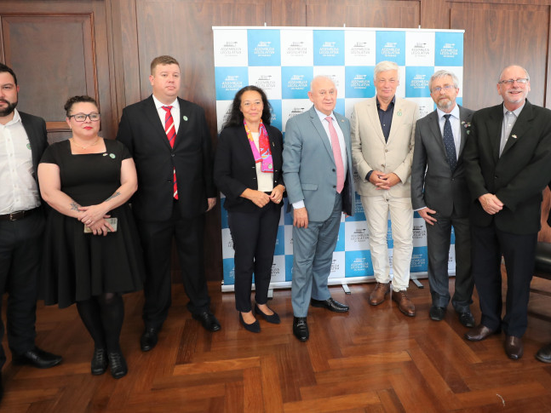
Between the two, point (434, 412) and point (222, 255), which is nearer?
point (434, 412)

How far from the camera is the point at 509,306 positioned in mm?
2500

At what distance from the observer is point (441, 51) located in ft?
11.7

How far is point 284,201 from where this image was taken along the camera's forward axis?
3.60 meters

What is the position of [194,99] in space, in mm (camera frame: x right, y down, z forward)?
(-732, -978, 3732)

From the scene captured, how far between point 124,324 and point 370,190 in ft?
7.03

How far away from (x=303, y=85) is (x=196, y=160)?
1.28 meters

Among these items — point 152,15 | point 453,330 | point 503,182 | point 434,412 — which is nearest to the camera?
point 434,412

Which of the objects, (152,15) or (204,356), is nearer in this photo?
(204,356)

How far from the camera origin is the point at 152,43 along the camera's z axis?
364cm

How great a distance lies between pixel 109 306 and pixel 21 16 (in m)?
2.90

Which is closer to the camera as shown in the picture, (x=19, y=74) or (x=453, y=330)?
(x=453, y=330)

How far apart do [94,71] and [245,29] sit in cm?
146

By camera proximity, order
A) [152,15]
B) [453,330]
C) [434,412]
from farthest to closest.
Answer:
1. [152,15]
2. [453,330]
3. [434,412]

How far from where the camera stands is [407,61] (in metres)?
3.56

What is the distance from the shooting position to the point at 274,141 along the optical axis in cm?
281

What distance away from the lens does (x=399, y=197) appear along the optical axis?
3.09m

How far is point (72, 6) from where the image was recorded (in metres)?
3.69

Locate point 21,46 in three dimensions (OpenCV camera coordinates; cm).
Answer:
(-225, -142, 373)

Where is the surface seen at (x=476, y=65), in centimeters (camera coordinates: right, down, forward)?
(201, -141, 393)

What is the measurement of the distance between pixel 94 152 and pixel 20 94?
6.81 ft

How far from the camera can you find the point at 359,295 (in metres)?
3.48

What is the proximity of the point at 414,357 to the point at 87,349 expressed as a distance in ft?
6.95
